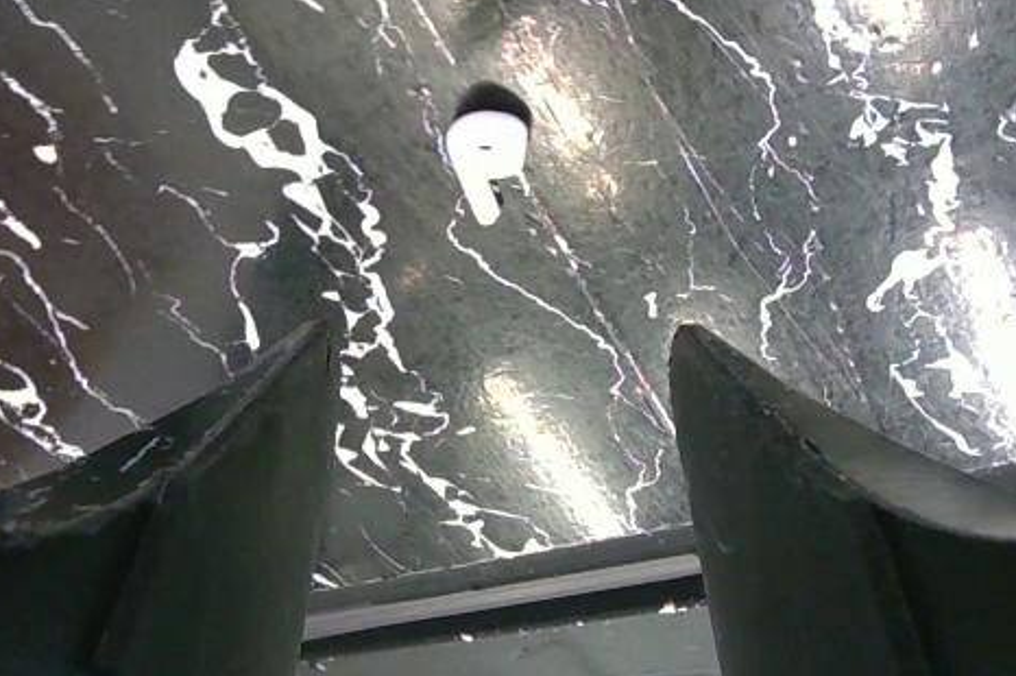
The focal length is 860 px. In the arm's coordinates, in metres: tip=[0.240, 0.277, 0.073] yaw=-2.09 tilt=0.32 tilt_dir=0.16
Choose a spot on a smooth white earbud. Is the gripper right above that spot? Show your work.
Smooth white earbud: pixel (485, 142)
Spot straight below the gripper: (557, 159)
Gap right in the picture ≈ -0.015 m
Gap up in the picture ≈ 0.010 m
Picture right, in the arm's axes = (cos(yaw), sin(yaw)) = (cos(-2.09), sin(-2.09)) = (-0.496, -0.868)
Picture up, in the arm's axes = (-sin(yaw), cos(yaw)) = (0.868, -0.496)
Move = gap right × picture right + gap up × picture up = -0.015 × (-0.496, -0.868) + 0.010 × (0.868, -0.496) = (0.016, 0.008) m
Goal = tip + move = (0.240, 0.277) + (0.016, 0.008) = (0.256, 0.285) m
Length of the move = √(0.016² + 0.008²) = 0.018 m
Lined up (within 0.02 m)? 0.018 < 0.02, so yes
